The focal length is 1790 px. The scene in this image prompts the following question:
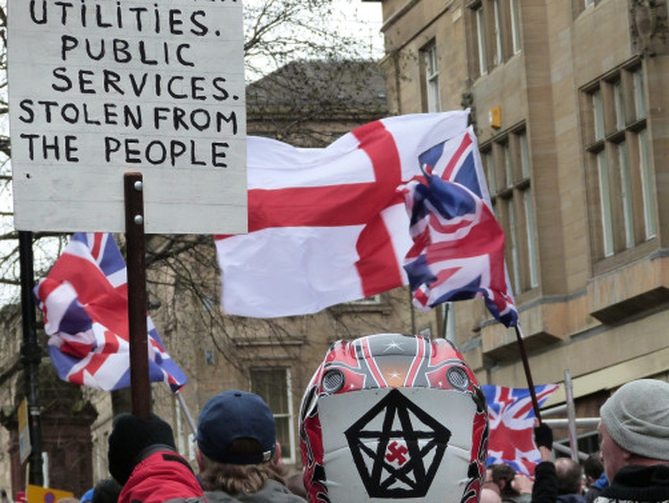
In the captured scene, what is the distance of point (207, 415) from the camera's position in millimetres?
4850

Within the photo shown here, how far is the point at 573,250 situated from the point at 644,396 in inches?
946

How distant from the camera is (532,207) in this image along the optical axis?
29.8 metres

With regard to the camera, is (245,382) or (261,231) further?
(245,382)

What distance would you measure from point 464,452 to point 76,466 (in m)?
23.2

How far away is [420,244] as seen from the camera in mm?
11406

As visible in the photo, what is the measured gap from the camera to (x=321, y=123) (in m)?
27.8

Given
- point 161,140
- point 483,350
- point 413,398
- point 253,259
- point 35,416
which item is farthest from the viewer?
point 483,350

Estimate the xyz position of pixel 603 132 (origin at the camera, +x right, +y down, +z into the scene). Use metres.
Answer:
(4.11, -1.81, 27.52)

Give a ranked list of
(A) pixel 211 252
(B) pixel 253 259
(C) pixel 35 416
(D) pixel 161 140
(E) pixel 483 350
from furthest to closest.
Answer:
1. (E) pixel 483 350
2. (A) pixel 211 252
3. (C) pixel 35 416
4. (B) pixel 253 259
5. (D) pixel 161 140

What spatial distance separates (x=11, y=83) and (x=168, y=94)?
49 cm

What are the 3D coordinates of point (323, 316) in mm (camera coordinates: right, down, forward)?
(-220, 1267, 34745)

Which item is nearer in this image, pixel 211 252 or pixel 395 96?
pixel 211 252

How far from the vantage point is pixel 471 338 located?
3339 centimetres

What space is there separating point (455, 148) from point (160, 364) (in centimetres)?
325

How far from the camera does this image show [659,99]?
83.3 ft

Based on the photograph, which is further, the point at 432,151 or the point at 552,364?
the point at 552,364

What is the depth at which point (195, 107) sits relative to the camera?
5578 millimetres

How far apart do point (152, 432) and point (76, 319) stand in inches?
452

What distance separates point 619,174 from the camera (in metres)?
26.9

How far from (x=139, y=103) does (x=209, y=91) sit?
272 mm

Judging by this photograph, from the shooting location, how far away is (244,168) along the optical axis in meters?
5.67

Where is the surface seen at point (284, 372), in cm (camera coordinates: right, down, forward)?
(-94, 229, 3381)
